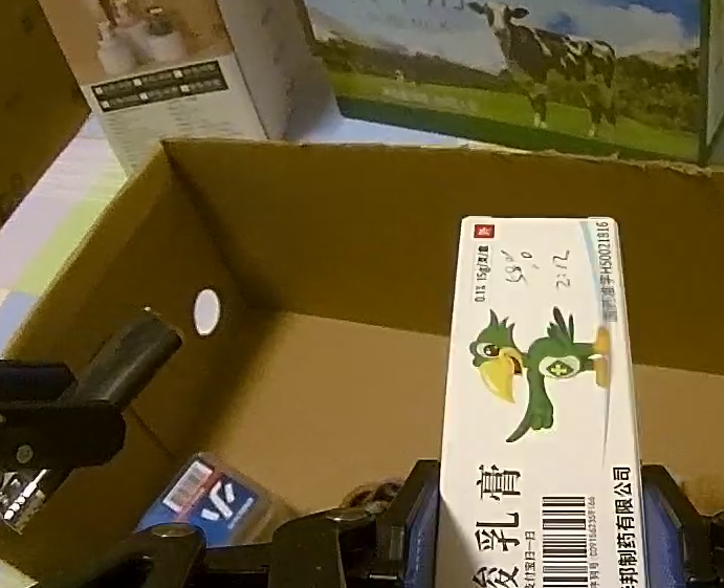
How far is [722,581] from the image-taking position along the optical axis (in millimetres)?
87

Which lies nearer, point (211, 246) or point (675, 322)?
point (675, 322)

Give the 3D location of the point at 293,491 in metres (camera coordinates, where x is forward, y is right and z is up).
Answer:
(0.381, -0.036, -0.096)

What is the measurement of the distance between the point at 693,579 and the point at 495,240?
9.4 cm

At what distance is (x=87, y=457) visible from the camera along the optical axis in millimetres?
211

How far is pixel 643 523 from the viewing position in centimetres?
11.8

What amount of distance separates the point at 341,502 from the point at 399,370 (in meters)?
0.078

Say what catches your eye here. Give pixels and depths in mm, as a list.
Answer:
- blue packet [218, 497]: 351 mm
- long white ointment carton [543, 408]: 137 mm
- dark lighter [129, 361]: 232 mm
- open cardboard box [522, 167]: 301 mm

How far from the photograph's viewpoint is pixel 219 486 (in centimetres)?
35.5

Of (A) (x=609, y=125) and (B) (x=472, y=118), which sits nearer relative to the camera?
(A) (x=609, y=125)

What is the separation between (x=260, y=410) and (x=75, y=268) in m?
0.131

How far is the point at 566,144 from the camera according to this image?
47.4 cm

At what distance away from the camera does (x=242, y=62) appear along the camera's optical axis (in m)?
0.517

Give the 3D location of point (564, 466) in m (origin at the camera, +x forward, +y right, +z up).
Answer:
(0.129, 0.034, -0.030)

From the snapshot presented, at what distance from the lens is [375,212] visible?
1.169ft

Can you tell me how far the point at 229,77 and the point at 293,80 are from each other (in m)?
0.088

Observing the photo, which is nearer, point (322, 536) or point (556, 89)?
point (322, 536)

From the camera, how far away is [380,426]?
0.390m
